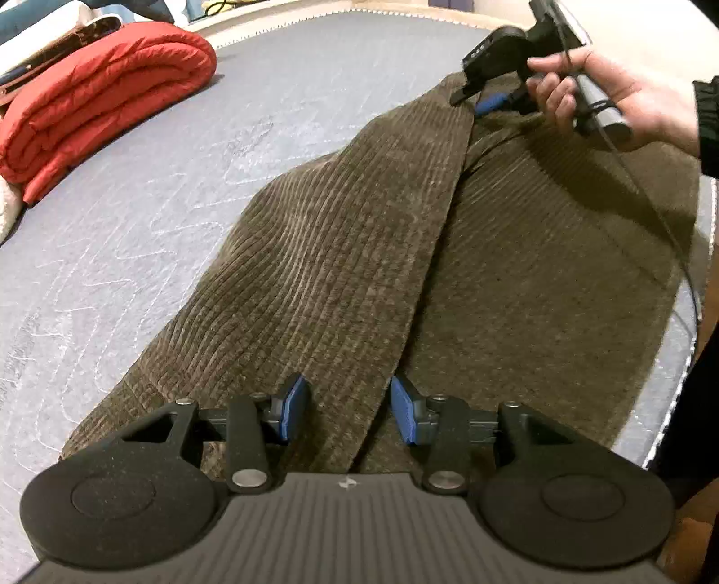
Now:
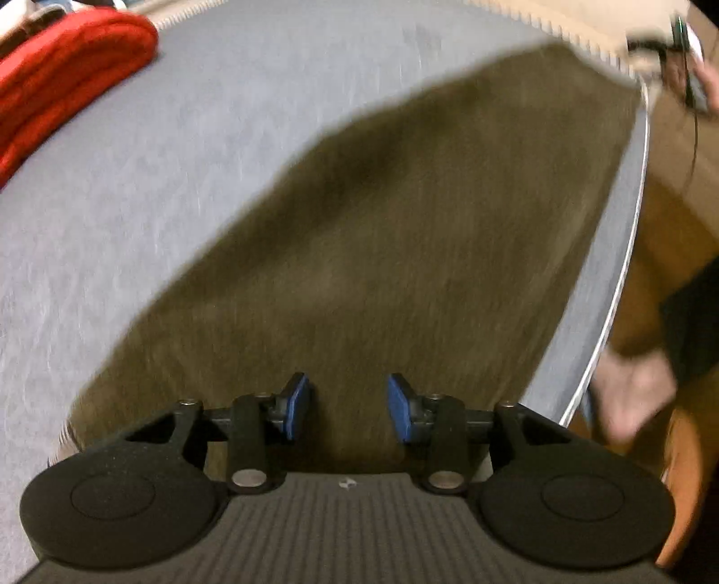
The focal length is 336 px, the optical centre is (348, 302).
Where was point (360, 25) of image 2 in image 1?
[428, 68]
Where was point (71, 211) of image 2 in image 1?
[95, 251]
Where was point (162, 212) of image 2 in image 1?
[180, 283]
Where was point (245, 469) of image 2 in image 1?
on the gripper
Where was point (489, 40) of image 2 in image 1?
hidden
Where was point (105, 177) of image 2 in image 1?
[133, 219]
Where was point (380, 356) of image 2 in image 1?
hidden
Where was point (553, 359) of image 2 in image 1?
hidden
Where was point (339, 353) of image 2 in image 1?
hidden
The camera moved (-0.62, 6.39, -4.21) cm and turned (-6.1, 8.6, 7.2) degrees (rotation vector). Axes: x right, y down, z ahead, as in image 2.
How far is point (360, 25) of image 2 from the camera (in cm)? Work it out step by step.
Match in image 1: (428, 68)
Lens distortion: too large to triangulate
Depth ≈ 49.7 cm
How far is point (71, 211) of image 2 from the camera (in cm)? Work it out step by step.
Match in image 1: (95, 251)
Lens distortion: too large to triangulate
Depth ≈ 30.1 cm
